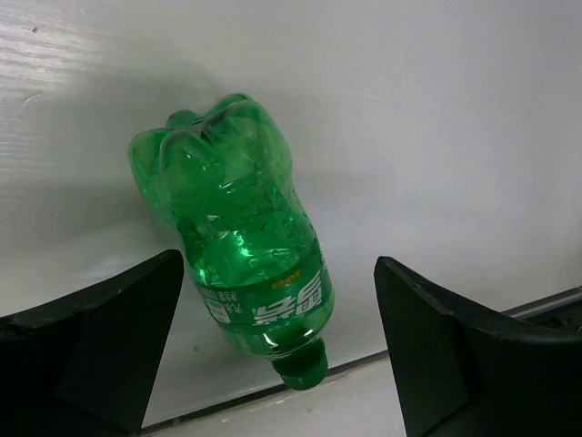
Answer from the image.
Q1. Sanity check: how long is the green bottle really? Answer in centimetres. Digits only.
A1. 15.5

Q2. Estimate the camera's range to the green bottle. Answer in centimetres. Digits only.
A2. 14.1

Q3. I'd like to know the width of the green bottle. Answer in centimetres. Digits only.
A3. 5.5

